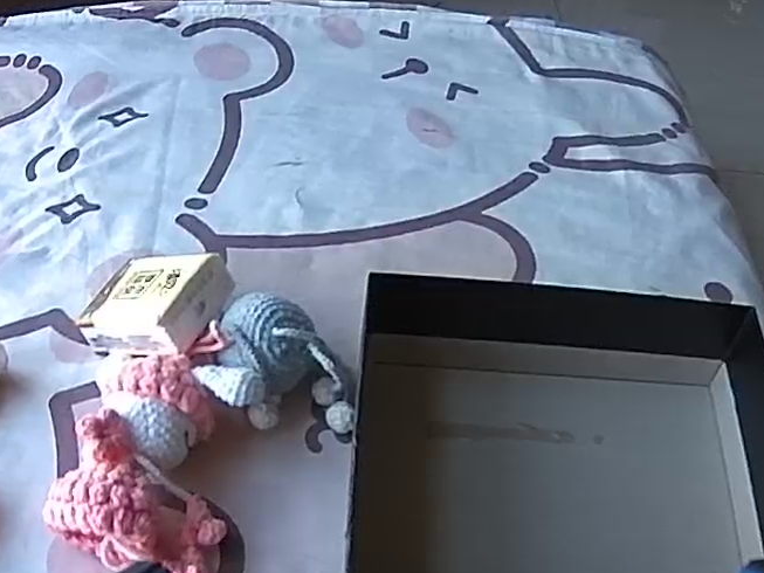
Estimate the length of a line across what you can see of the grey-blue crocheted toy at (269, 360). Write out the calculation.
Actual size ≈ 8.1 cm
Edges: (217, 324), (353, 420)
Size in pixels = sqrt((353 - 217)^2 + (420 - 324)^2) = 166 px
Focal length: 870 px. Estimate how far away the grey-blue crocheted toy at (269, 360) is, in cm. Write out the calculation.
Distance = focal length * actual size / size in pixels = 870 * 8.1 / 166 = 42.5 cm
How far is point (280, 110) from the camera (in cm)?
58.7
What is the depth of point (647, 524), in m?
0.41
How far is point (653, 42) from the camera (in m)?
1.04
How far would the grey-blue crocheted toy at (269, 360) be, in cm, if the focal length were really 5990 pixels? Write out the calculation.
Distance = focal length * actual size / size in pixels = 5990 * 8.1 / 166 = 292.3 cm
